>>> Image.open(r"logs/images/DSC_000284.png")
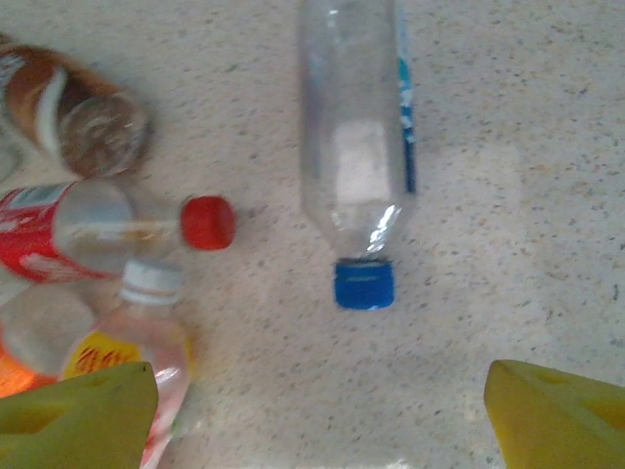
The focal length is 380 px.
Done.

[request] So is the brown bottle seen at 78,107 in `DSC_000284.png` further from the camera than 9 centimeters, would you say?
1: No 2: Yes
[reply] 2
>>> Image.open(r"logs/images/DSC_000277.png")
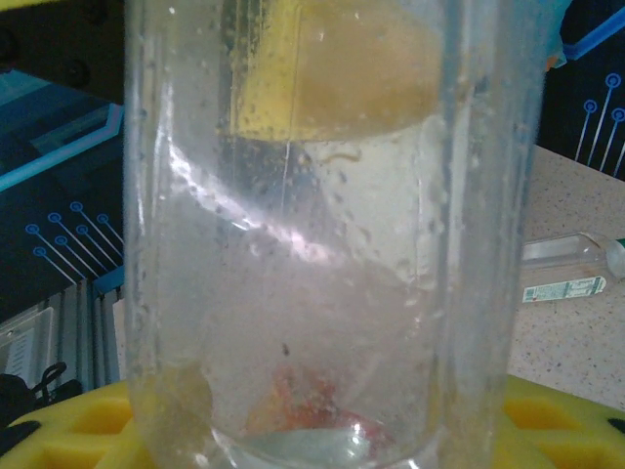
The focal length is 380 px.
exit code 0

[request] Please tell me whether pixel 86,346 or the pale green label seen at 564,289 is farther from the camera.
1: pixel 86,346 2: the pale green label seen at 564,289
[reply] 1
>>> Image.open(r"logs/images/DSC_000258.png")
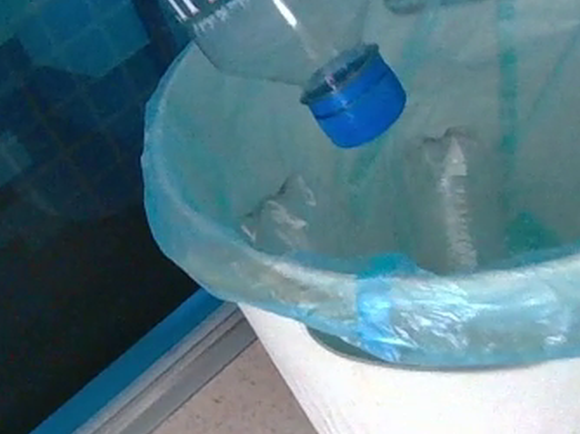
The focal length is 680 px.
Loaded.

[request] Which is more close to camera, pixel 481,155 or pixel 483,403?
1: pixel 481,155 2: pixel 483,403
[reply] 2
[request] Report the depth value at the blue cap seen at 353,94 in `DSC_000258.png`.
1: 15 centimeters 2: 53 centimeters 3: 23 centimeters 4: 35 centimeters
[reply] 3
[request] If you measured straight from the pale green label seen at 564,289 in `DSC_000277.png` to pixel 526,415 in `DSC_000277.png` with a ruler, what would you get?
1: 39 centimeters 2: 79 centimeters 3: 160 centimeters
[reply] 1
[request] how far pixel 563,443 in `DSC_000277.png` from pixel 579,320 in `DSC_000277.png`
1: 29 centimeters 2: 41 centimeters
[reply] 2
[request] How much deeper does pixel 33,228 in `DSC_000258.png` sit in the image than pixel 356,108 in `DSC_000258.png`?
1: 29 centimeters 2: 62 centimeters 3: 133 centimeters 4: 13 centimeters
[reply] 1
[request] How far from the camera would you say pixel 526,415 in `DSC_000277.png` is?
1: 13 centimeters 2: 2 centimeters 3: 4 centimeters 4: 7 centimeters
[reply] 4
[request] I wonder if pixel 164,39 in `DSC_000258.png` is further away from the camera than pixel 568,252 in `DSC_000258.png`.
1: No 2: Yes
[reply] 2
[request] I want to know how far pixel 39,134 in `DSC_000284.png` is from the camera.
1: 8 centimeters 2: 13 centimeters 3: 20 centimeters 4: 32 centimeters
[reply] 3
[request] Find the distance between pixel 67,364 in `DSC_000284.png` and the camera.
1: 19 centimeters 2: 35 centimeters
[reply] 1
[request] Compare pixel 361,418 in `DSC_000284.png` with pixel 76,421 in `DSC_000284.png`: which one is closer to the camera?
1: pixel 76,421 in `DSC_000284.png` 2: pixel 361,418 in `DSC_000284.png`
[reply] 1
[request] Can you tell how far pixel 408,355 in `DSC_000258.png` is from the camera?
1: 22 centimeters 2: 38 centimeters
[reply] 1
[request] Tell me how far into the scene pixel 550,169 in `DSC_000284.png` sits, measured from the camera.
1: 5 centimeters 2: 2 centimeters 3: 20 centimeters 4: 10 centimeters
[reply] 3
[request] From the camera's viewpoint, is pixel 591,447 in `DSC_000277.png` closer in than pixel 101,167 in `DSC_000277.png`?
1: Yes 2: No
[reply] 1
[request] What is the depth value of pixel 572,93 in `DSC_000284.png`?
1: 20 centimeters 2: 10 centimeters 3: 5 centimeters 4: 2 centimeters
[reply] 1
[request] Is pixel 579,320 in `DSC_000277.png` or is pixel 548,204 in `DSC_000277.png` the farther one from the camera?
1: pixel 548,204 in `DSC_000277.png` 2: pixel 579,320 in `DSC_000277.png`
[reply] 1
